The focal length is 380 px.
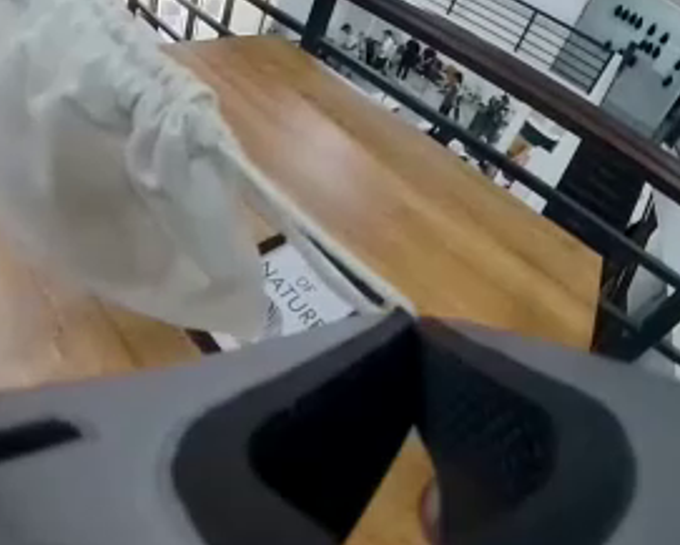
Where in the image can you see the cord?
(297, 227)

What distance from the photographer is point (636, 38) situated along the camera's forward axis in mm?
4142

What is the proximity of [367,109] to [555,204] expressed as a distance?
1.666 feet

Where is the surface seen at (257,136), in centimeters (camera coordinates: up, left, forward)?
(22.0, 14.6, 61.8)

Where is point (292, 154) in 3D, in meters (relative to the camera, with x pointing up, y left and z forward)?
(0.191, 0.084, 0.617)

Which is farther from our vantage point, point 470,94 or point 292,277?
point 470,94

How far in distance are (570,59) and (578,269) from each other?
21.139ft

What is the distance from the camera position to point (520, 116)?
5998mm

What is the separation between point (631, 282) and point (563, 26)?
4279 mm

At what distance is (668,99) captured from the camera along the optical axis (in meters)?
4.394

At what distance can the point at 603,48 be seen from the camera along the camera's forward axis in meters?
4.466

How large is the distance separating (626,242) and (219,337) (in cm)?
86.2

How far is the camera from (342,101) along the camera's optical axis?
0.776 metres

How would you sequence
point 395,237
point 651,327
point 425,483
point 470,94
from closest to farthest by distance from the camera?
1. point 425,483
2. point 395,237
3. point 651,327
4. point 470,94

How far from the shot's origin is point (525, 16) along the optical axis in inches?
188.32

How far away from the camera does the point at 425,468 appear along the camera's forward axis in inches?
15.12

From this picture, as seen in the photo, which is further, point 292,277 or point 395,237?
point 395,237

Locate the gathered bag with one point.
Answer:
(94,159)

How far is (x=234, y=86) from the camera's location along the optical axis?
68.8 centimetres
